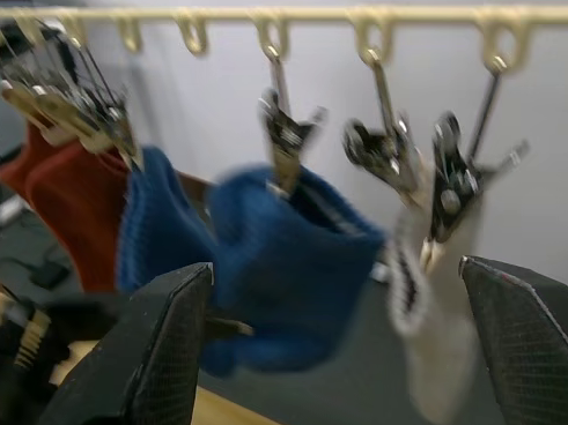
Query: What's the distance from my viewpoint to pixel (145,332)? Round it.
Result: 7 centimeters
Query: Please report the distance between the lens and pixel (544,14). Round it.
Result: 21 centimeters
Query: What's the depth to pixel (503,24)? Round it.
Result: 22 centimeters
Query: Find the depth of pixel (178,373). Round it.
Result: 8 centimeters
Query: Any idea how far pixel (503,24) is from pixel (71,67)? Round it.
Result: 101 centimeters
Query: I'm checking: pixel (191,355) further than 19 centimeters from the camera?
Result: No
